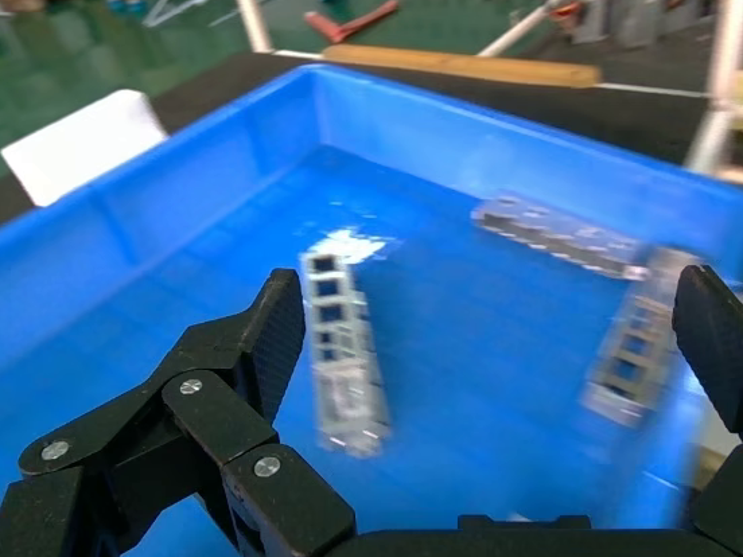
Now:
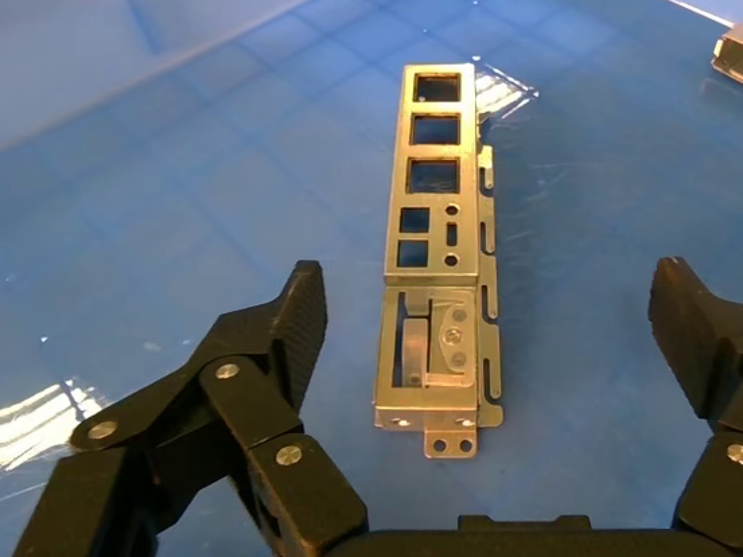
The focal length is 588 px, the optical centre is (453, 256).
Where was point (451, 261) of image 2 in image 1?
[350, 355]
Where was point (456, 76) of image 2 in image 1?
[333, 256]
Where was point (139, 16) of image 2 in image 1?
[122, 246]
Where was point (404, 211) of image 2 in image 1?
[317, 334]
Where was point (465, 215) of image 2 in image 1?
[353, 332]
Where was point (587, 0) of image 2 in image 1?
[403, 194]
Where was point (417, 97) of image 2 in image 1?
[315, 272]
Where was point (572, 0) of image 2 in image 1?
[395, 195]
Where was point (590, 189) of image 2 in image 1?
[421, 306]
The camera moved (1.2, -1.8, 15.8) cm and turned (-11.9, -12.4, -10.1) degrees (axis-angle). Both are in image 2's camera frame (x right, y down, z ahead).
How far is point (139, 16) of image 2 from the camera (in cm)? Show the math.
In image 1: (122, 246)
Lens distortion: small
Without the rotation = (122, 246) rotated by (11.9, 12.4, 10.1) degrees = (282, 84)
Parallax in x = 282 - 139 = 143 px
Pixels from centre = 282 - 453 = -171 px
Depth = (focal length · move right - pixels from centre · move ahead) / parallax = (588 · 1.2 - (-171) · 15.8) / 143 = (705.6 - (-2701.8)) / 143 = 3407.4 / 143 = 23.8 cm
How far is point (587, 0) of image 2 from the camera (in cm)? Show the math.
In image 1: (403, 194)
Lens distortion: small
Without the rotation = (403, 194) rotated by (11.9, 12.4, 10.1) degrees = (555, 68)
Parallax in y = 68 - 0 = 68 px
Pixels from centre = 68 - 256 = -188 px
Depth = (focal length · move down - pixels from centre · move ahead) / parallax = (588 · (-1.8) - (-188) · 15.8) / 68 = (-1058.4 - (-2970.4)) / 68 = 1912 / 68 = 28.1 cm
